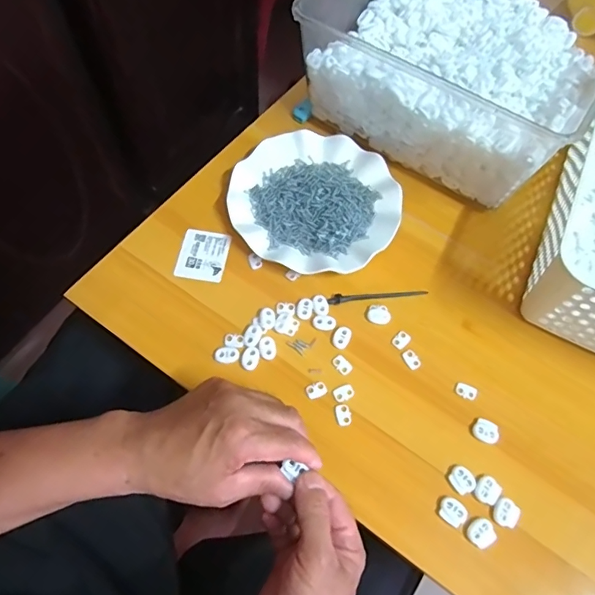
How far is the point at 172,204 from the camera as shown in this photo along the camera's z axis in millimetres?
527

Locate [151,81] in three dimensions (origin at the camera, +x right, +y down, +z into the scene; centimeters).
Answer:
(-24.8, -36.8, 81.0)

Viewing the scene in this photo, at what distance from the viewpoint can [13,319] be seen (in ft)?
2.76

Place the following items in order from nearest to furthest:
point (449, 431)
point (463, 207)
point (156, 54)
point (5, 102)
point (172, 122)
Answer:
1. point (449, 431)
2. point (463, 207)
3. point (5, 102)
4. point (156, 54)
5. point (172, 122)

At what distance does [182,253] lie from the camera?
19.69 inches

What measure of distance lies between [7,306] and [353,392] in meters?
0.67

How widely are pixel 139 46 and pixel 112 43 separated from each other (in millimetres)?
46

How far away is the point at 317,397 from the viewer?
43.8 centimetres

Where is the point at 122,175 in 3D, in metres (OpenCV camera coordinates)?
(-0.325, -0.225, 0.884)

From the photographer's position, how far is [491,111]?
491 mm

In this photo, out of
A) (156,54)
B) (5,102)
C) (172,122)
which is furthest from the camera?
(172,122)

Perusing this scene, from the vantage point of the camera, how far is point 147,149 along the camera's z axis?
34.83 inches

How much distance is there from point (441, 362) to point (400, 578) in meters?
0.21

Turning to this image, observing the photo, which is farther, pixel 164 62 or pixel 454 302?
pixel 164 62

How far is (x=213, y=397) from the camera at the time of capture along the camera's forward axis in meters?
0.34

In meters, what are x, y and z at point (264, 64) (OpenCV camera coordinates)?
(-0.088, -0.614, 1.258)

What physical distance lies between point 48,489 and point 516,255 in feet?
1.59

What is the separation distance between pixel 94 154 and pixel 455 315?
666mm

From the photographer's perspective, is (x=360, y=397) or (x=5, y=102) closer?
(x=360, y=397)

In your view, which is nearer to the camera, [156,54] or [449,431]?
[449,431]

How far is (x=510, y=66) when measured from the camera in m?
0.53

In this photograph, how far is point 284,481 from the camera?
0.35 meters

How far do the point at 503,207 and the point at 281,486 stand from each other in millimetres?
401
